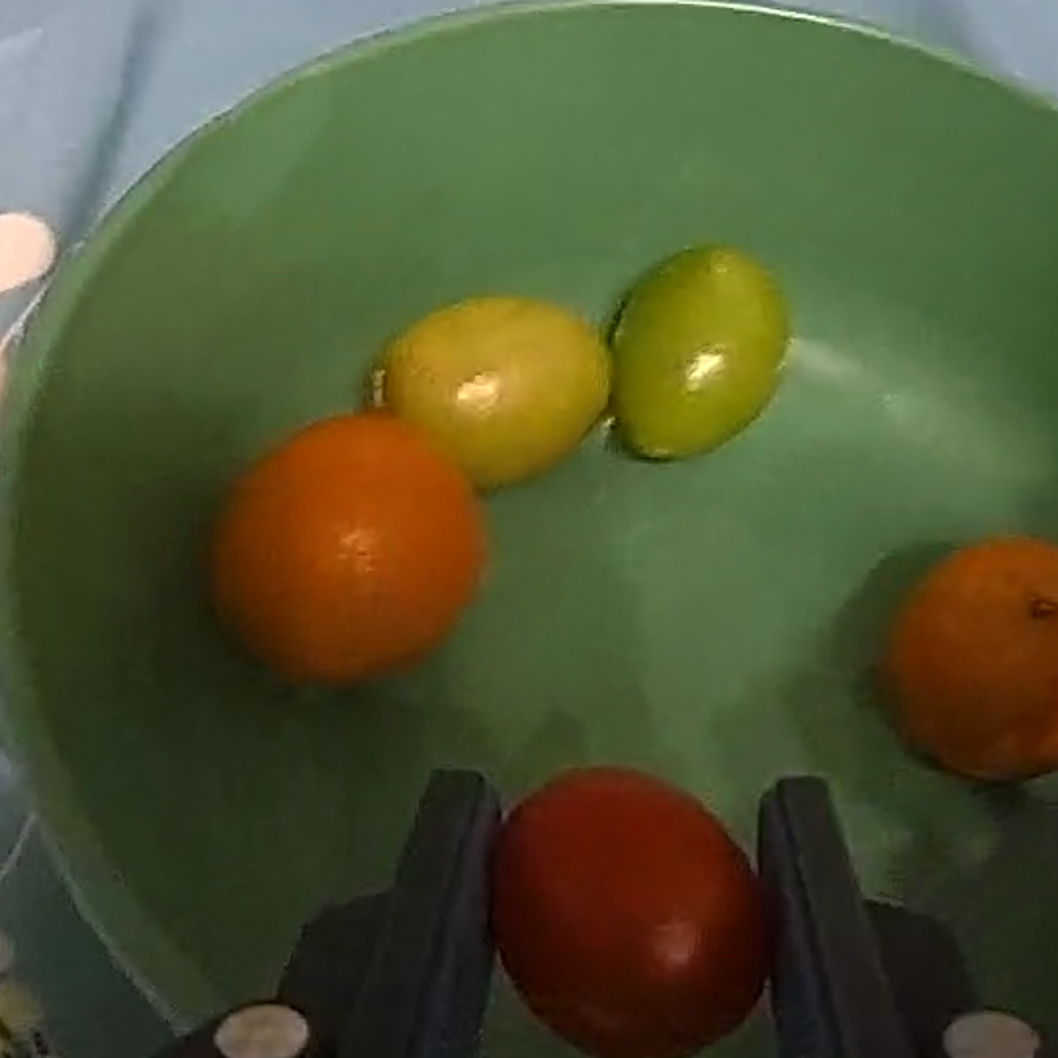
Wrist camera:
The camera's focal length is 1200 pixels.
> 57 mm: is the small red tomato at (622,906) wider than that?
No
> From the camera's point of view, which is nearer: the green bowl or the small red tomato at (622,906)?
small red tomato
